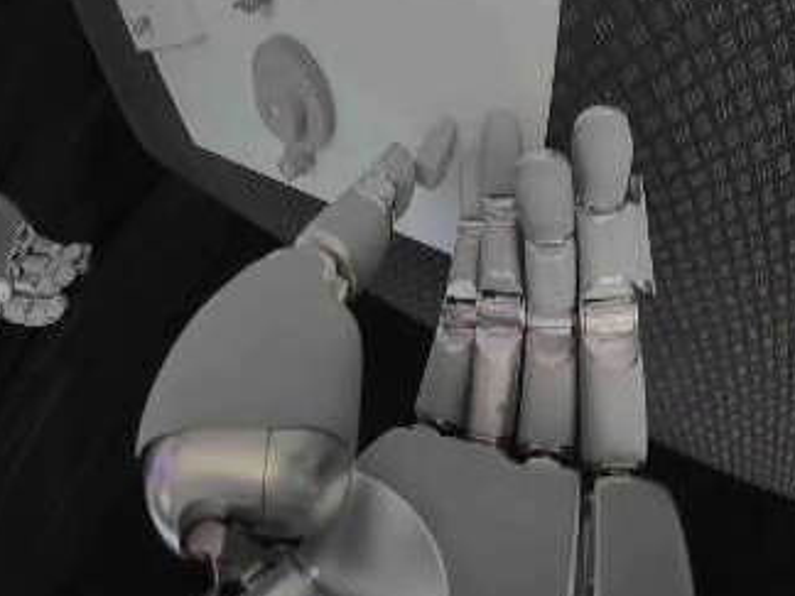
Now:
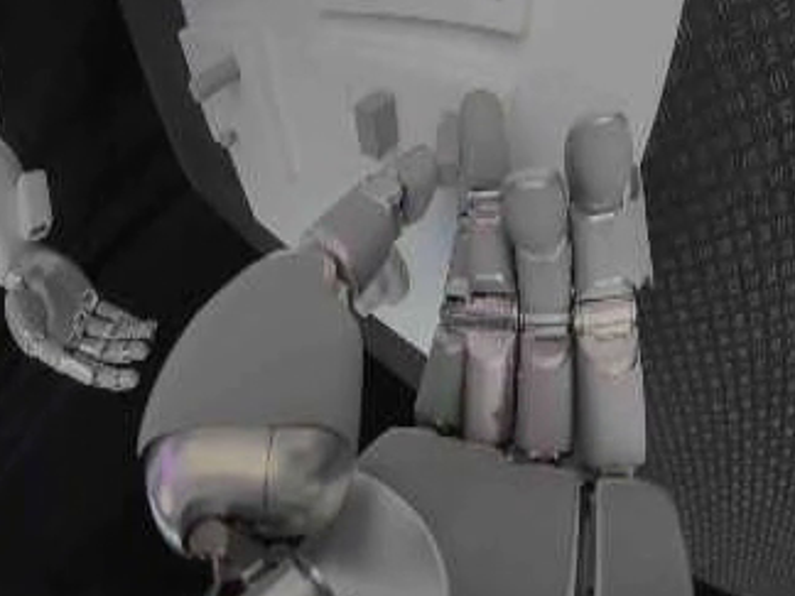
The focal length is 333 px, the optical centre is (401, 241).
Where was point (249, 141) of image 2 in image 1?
[153, 1]
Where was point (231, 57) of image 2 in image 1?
out of view
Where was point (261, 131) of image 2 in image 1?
out of view
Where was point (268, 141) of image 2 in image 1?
out of view
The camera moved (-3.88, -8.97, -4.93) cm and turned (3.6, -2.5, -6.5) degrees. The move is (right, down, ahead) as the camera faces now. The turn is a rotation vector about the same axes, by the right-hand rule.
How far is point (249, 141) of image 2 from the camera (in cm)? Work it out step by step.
Match in image 1: (153, 1)
Lens distortion: too large to triangulate
Depth ≈ 25.6 cm
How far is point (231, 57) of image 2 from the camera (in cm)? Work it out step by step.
Match in image 1: out of view, so can't triangulate
Depth ≈ 20.4 cm
